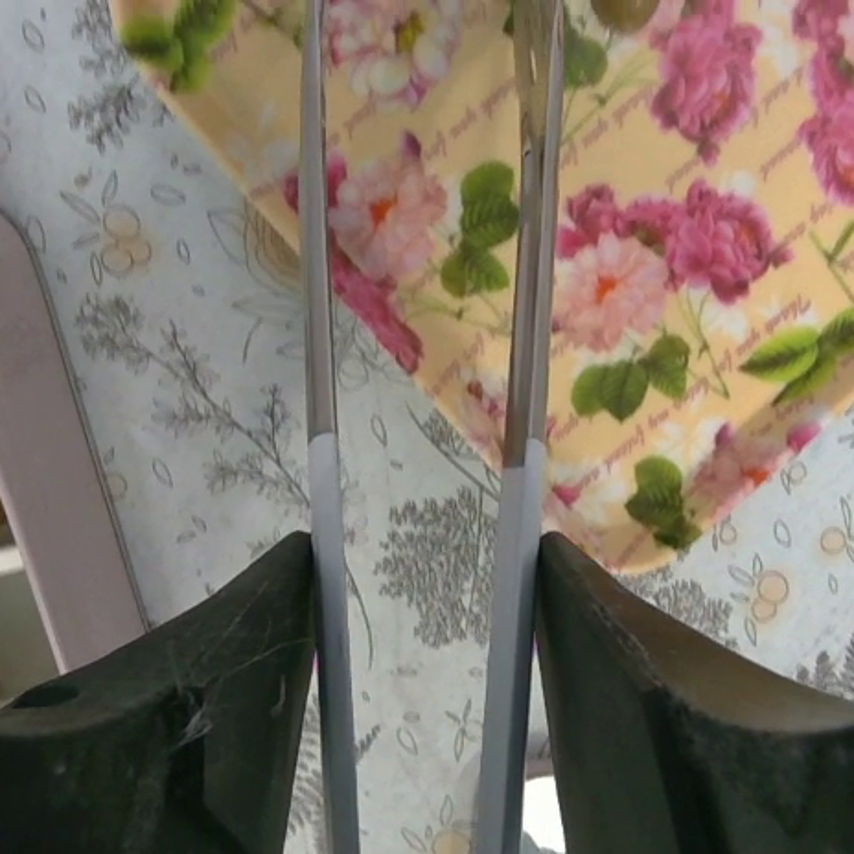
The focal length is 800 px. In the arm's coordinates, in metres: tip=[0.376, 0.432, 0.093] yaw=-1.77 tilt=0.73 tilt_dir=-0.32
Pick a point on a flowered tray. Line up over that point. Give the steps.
Flowered tray: pixel (761, 262)
Spot straight below the gripper: (397, 469)
Error right in the picture ≈ 0.105 m
Error up in the picture ≈ 0.059 m
Picture right, in the arm's axes = (cos(yaw), sin(yaw)) = (cos(-1.77), sin(-1.77)) = (-0.198, -0.980)
Picture up, in the arm's axes = (-sin(yaw), cos(yaw)) = (0.980, -0.198)
Move = error right × picture right + error up × picture up = 0.105 × (-0.198, -0.980) + 0.059 × (0.980, -0.198) = (0.037, -0.115) m
New position = tip + move = (0.376, 0.432) + (0.037, -0.115) = (0.413, 0.317) m
Distance to move = √(0.037² + (-0.115)²) = 0.121 m
Lined up before moving (within 0.02 m)? 0.121 ≥ 0.02, so no
